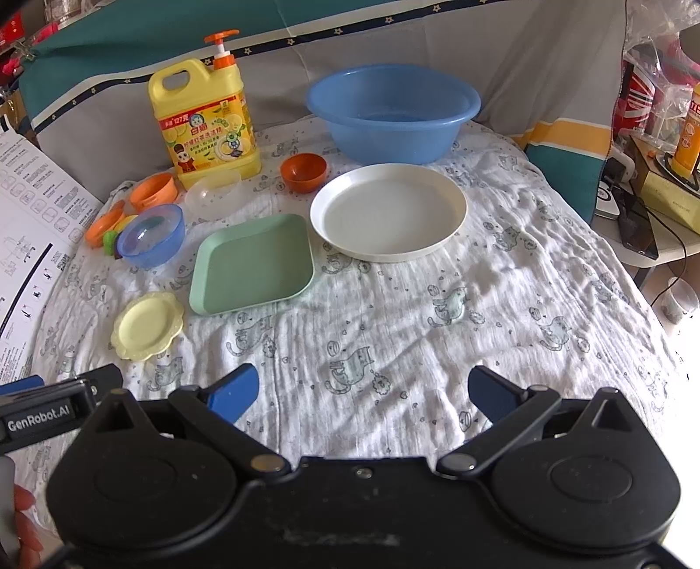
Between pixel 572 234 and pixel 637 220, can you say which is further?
pixel 637 220

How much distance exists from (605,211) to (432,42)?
1.423 feet

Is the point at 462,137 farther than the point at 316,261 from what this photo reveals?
Yes

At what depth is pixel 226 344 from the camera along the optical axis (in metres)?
0.29

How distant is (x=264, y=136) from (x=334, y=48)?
0.22 m

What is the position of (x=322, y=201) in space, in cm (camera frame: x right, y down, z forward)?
(-5.2, -11.4, 41.2)

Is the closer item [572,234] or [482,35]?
[572,234]

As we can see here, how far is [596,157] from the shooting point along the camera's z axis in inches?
15.53

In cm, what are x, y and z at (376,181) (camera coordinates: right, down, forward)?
(2.0, -15.2, 44.5)

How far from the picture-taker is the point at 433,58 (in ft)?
1.62

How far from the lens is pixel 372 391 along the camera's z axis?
25.3 centimetres

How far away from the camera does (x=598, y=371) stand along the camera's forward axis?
0.23 m

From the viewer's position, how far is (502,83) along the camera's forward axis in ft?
1.65

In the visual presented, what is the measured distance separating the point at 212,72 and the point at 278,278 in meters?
0.34

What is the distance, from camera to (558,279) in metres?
0.30

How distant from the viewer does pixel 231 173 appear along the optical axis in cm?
44.7

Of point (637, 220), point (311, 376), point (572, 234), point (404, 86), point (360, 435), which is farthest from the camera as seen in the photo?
point (404, 86)

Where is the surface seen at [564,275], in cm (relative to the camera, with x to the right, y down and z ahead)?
(22.2, -1.4, 30.9)

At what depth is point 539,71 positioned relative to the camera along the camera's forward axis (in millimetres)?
456

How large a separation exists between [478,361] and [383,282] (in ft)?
0.40

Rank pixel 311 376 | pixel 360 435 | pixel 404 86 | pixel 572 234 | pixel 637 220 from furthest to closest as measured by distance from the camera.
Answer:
pixel 404 86 > pixel 637 220 > pixel 572 234 > pixel 311 376 > pixel 360 435

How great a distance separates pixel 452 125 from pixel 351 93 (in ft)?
0.83

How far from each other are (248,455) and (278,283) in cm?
29.0
